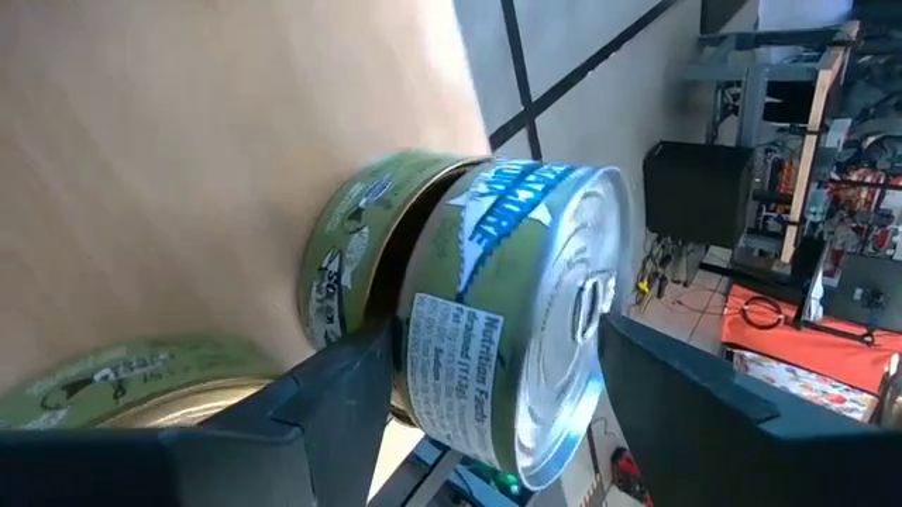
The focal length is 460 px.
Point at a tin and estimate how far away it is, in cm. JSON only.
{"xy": [517, 268], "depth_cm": 9.6}
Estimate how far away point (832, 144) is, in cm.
265.5
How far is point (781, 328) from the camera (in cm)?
371.9
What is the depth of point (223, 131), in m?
0.109
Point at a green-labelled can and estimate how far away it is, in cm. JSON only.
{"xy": [377, 210], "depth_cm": 12.0}
